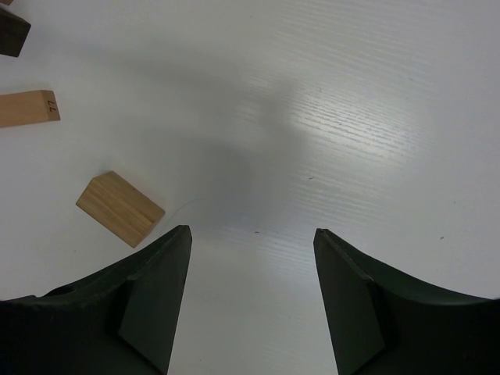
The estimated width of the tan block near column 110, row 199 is 3.9 cm.
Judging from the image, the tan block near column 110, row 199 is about 6.0 cm long.
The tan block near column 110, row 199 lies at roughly 24.3 cm from the camera.
